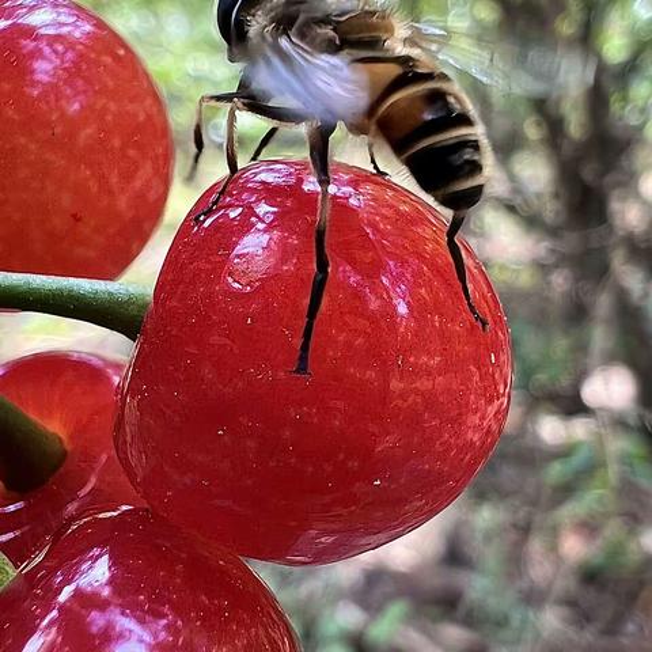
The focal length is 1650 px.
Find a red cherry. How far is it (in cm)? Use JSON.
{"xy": [359, 385], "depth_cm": 5.5}
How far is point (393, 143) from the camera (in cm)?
7.1
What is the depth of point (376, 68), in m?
0.069
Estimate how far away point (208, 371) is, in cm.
5.5
